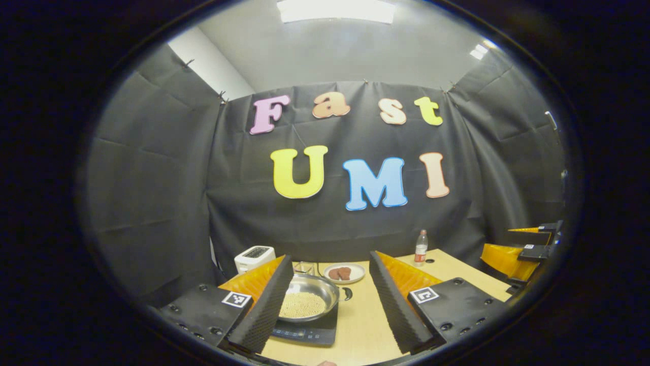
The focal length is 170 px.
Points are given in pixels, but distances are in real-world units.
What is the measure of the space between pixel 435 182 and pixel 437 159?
0.571 feet

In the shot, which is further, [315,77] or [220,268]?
[315,77]

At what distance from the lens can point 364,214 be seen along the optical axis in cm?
90.0

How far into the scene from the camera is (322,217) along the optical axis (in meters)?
0.921

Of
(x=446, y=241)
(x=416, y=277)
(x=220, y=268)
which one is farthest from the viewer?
(x=220, y=268)

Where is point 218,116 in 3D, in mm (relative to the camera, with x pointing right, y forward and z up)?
(-917, 1054, 679)

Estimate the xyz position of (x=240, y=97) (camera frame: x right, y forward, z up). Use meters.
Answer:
(-0.750, 1.101, 0.893)

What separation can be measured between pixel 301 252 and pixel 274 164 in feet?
2.086

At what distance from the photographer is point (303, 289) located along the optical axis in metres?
0.496

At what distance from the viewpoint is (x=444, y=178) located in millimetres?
858

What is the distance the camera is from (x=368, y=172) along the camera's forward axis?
92.4 cm

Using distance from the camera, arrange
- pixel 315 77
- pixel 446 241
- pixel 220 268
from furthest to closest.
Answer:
pixel 315 77
pixel 220 268
pixel 446 241

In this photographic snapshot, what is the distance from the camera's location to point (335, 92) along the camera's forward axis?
997 mm

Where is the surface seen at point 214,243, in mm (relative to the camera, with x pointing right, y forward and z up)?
(-827, 930, -486)

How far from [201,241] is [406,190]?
4.438ft

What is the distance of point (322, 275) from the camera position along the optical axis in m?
0.730

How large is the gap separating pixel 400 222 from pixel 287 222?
679mm

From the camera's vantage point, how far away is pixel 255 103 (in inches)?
41.14

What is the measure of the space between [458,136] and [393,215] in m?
0.838

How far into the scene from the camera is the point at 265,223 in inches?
36.75

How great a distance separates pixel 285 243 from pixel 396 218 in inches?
27.19

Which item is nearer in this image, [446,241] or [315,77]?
[446,241]

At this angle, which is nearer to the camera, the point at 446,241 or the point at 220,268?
the point at 446,241
